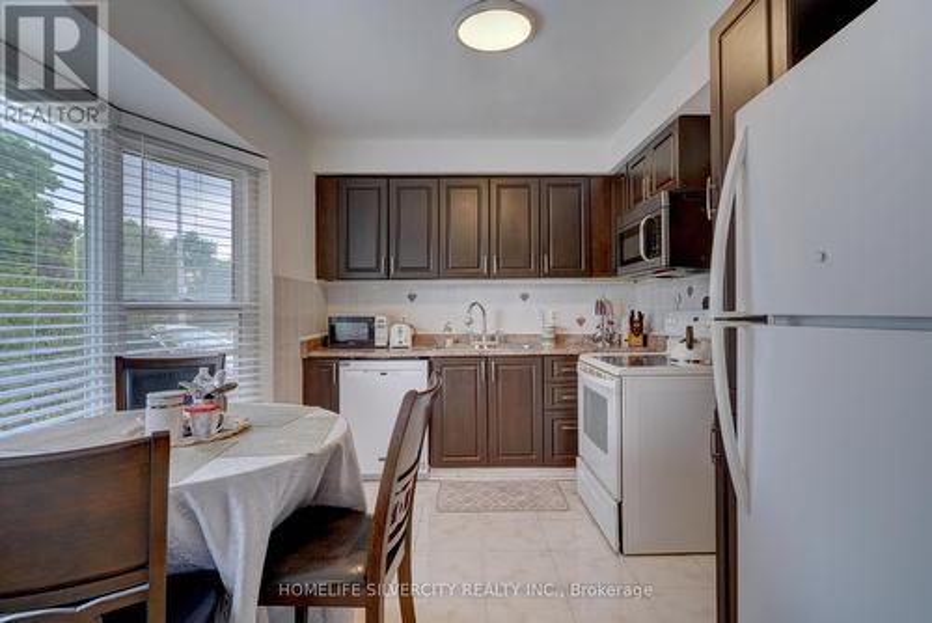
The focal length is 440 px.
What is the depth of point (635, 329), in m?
3.275
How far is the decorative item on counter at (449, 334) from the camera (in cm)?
360.2
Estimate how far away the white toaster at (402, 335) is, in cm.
343.0
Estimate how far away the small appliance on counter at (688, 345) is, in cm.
233.3
